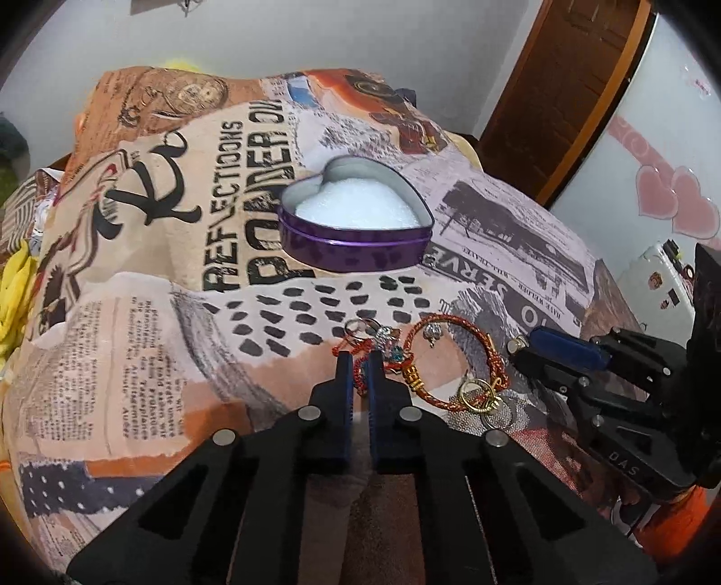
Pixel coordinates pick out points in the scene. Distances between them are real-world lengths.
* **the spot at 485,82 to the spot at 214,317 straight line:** 225.8 centimeters
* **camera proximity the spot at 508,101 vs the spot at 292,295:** The spot at 292,295
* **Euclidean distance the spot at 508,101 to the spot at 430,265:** 211.9 centimeters
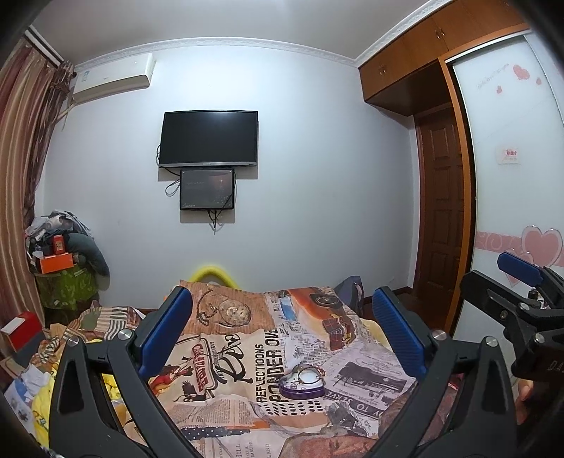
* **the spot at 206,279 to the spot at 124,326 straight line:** 78.4 centimeters
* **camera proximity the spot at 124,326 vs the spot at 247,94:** The spot at 124,326
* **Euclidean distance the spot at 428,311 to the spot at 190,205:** 232.0 centimeters
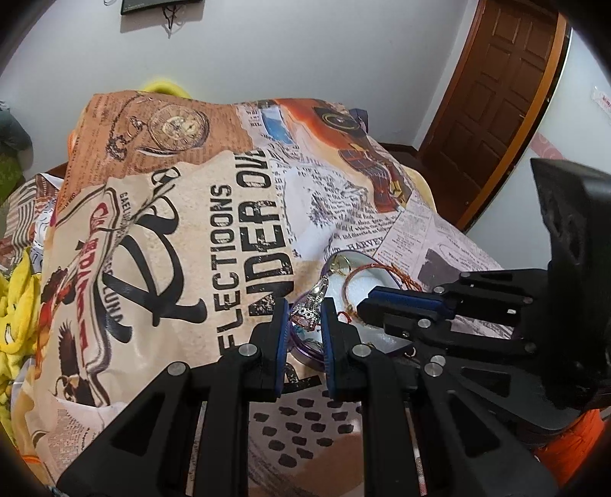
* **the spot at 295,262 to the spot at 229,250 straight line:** 6.1 centimeters
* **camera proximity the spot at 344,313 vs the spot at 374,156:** The spot at 344,313
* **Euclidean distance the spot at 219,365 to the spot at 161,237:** 15.9 centimeters
